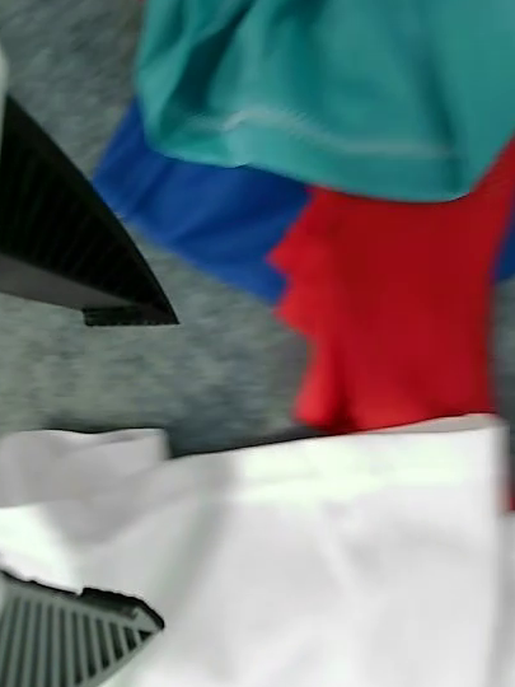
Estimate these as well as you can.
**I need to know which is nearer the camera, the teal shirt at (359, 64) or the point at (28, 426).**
The teal shirt at (359, 64) is closest.

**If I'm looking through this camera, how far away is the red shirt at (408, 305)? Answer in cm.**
About 18.2 cm from the camera.

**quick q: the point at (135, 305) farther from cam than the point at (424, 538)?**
Nope.

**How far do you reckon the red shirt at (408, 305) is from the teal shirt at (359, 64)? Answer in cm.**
~7.3 cm

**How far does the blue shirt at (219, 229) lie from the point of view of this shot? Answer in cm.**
Estimated at 20.4 cm.

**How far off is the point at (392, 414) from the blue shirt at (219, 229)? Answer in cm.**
Just about 8.7 cm.

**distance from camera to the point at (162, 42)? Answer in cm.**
Roughly 18.6 cm.

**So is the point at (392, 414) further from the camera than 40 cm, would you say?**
Nope.

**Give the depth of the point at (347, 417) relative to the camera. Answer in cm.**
Looks like 19.8 cm.

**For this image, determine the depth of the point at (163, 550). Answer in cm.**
21.2 cm from the camera.

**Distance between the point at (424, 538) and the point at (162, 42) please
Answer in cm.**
Estimated: 18.7 cm.

